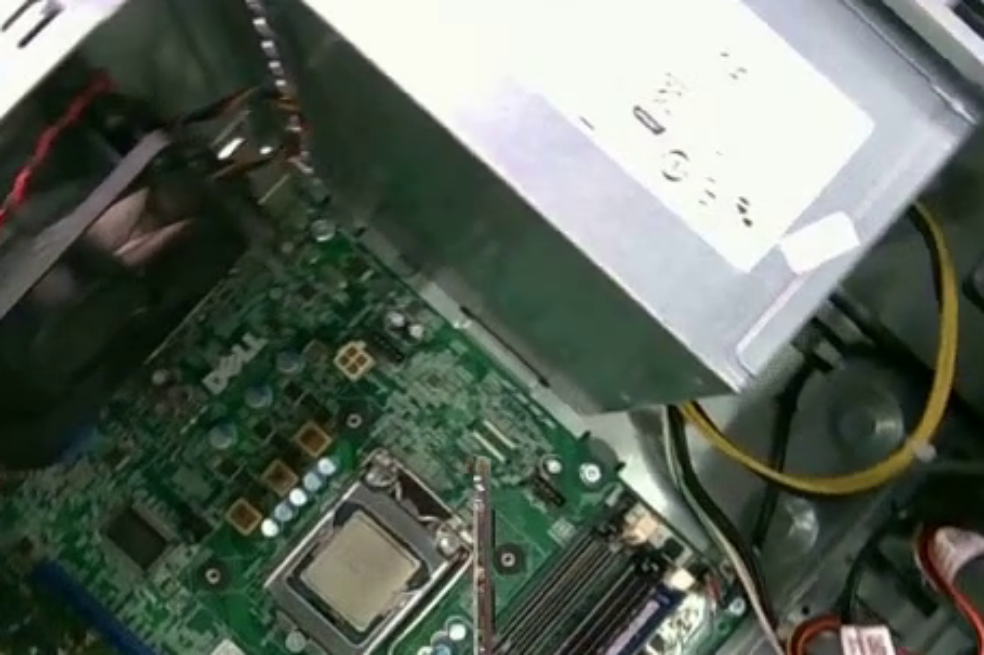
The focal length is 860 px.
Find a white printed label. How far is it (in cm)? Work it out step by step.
Location: (643, 48)
Edges: (605, 152), (740, 2)
Size in the image = sqrt((740 - 605)^2 + (152 - 2)^2) = 202 px
Real size ≈ 4.3 cm
Depth = focal length * real size / size in the image = 860 * 4.3 / 202 = 18.3 cm
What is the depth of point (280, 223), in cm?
31.3
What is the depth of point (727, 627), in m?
0.32
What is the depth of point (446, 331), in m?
0.32
